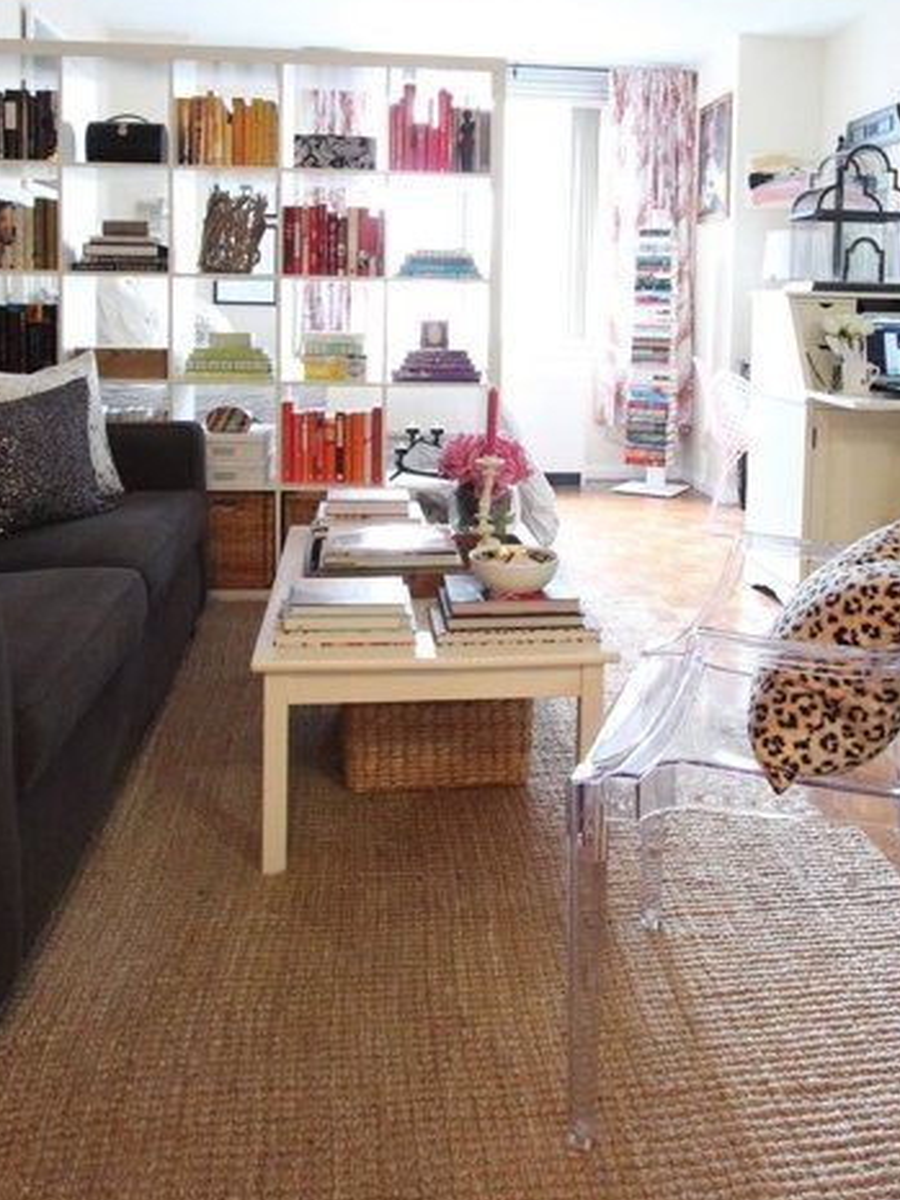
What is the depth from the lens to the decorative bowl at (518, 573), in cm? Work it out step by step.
Opposite edges: (468, 565), (557, 565)
True size across the line of sight ≈ 16.3 cm
Size in the image = 557 − 468 = 89 px
Focal length ≈ 1270 px
Depth = focal length × true size ÷ size in the image = 1270 × 16.3 ÷ 89 = 232.6 cm
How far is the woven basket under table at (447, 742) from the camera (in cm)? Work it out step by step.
Opposite edges: (338, 748), (532, 742)
True size across the line of sight ≈ 39.5 cm
Size in the image = √((532 − 338)² + (748 − 742)²) = 194 px
Depth = focal length × true size ÷ size in the image = 1270 × 39.5 ÷ 194 = 258.6 cm
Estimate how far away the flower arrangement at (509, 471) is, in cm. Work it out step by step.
Opposite edges: (438, 466), (532, 464)
True size across the line of sight ≈ 21.7 cm
Size in the image = √((532 − 438)² + (466 − 464)²) = 94 px
Depth = focal length × true size ÷ size in the image = 1270 × 21.7 ÷ 94 = 293.2 cm
